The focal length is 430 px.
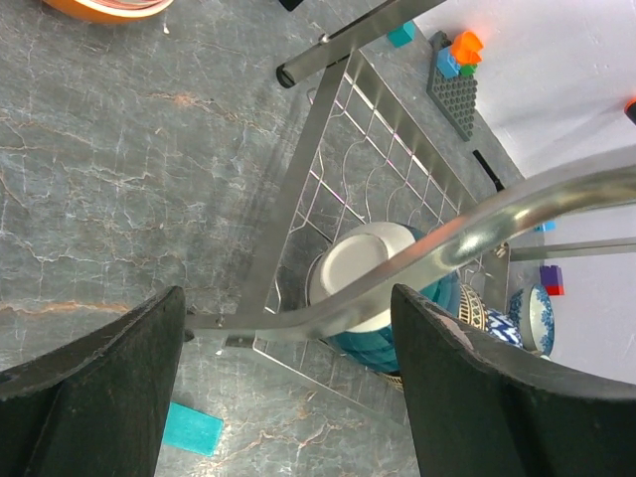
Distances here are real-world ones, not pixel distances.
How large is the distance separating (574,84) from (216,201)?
0.666m

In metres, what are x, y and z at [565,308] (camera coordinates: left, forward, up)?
(-0.505, 0.904, -0.143)

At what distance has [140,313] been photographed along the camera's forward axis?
11.2 centimetres

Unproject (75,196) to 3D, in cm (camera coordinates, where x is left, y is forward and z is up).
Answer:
(15.6, 26.5, 2.7)

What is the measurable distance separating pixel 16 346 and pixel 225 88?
0.250m

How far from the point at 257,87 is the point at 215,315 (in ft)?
0.697

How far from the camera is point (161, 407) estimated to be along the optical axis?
118 millimetres

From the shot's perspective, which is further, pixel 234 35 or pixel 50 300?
pixel 234 35

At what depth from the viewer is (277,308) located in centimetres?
37.7

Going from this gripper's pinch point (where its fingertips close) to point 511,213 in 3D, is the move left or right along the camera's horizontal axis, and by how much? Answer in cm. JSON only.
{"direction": "right", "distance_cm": 8.5}

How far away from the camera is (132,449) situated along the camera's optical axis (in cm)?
9.5

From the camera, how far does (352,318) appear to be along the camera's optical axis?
20.7cm

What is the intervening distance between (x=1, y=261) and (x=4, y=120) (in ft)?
0.275

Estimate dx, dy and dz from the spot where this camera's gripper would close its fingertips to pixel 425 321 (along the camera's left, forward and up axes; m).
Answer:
(-0.038, -0.038, -0.002)

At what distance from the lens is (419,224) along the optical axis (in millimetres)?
578

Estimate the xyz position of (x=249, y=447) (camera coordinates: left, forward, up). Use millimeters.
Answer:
(54, 337, -167)

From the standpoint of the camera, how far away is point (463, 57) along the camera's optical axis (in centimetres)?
65.5

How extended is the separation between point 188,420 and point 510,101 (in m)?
0.754

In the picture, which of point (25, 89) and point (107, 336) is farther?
point (25, 89)

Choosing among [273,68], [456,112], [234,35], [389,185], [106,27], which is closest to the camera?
[106,27]

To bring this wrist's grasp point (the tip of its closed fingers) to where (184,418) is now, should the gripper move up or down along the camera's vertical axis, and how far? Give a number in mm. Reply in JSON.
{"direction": "down", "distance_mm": 99}

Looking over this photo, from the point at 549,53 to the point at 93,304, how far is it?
72.9 cm

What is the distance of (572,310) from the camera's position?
2.925ft

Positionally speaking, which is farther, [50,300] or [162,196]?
[162,196]

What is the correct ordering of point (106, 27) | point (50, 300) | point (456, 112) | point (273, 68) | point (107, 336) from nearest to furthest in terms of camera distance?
1. point (107, 336)
2. point (50, 300)
3. point (106, 27)
4. point (273, 68)
5. point (456, 112)

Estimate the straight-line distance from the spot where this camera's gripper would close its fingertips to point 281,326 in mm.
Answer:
84

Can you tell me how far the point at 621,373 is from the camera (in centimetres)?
79.3
